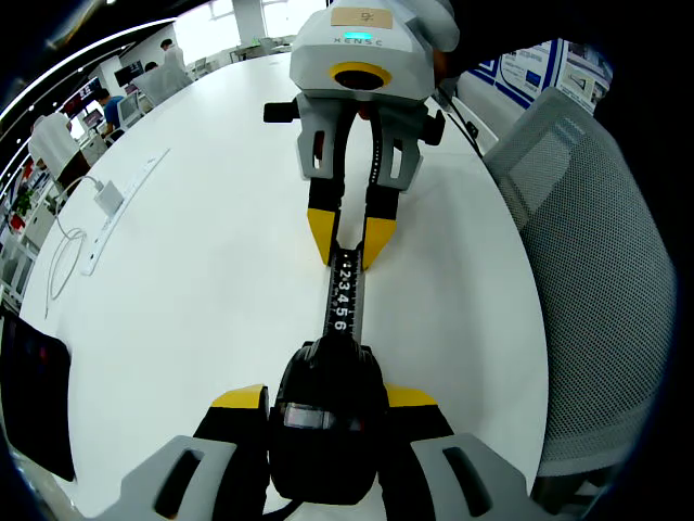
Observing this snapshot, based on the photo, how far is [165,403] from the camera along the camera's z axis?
0.14 m

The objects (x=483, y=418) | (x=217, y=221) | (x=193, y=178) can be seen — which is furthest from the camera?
(x=193, y=178)

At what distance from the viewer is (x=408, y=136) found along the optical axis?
126 millimetres

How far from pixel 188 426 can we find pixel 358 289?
0.18 metres

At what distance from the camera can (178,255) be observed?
0.668ft

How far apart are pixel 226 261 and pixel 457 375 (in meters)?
0.22

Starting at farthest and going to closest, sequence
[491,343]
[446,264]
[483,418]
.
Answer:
[446,264] > [491,343] > [483,418]

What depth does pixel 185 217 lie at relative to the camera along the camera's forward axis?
0.750ft

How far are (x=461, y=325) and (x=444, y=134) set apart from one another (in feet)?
1.07

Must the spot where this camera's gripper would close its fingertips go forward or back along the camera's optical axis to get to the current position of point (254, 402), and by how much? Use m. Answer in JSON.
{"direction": "back", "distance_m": 0.034}

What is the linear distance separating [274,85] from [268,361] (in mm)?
693

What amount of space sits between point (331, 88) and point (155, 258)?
240 millimetres

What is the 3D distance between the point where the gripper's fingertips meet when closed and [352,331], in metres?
0.05

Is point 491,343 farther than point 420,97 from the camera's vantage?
Yes

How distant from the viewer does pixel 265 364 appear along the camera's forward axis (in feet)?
0.51

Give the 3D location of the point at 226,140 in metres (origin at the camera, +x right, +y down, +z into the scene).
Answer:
(-0.178, -0.226, 0.312)

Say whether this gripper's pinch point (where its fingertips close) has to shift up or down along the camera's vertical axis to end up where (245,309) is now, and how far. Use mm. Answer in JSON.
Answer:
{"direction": "up", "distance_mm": 30}

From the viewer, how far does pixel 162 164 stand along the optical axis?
0.31 metres

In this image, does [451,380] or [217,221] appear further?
[217,221]

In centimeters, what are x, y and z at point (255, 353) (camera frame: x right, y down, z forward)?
(-5.7, 5.9, 15.9)

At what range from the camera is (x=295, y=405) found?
7.2 cm

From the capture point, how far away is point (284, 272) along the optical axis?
189 mm

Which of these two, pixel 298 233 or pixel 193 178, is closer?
pixel 298 233

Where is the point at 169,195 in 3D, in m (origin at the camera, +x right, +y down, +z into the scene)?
(-0.230, -0.112, 0.254)

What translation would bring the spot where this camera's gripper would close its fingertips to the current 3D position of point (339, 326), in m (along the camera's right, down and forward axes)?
(0.002, -0.022, 0.043)

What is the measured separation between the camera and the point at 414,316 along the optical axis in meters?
0.17

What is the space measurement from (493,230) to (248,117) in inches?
17.84
